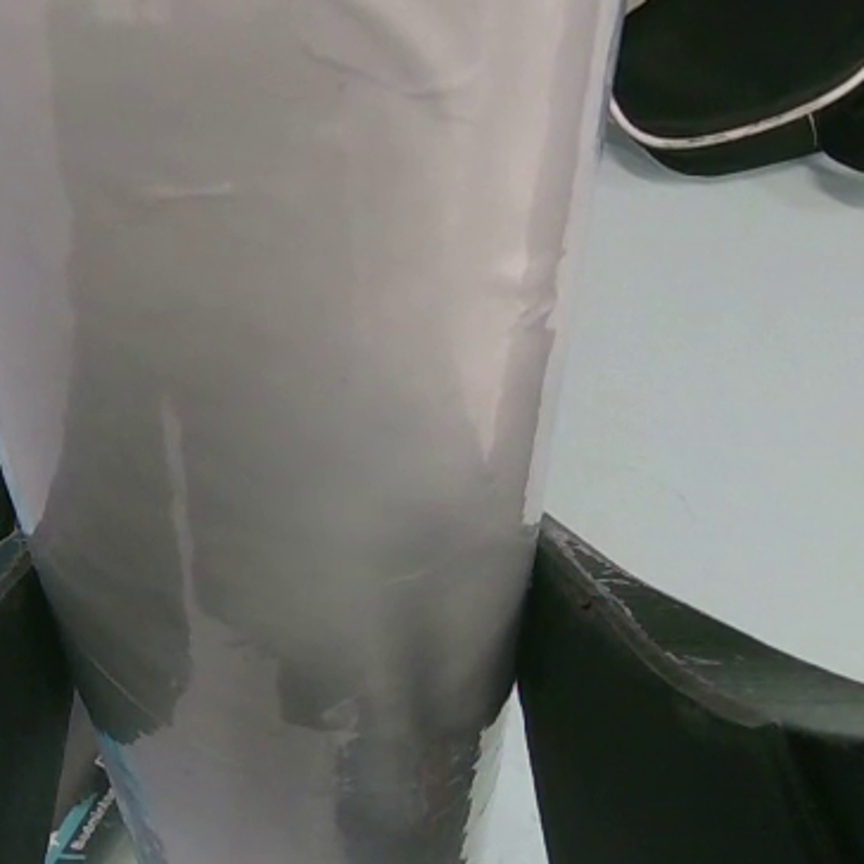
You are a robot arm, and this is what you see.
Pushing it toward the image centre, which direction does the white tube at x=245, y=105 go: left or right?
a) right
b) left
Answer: a
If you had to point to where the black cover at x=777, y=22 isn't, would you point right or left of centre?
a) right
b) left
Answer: b
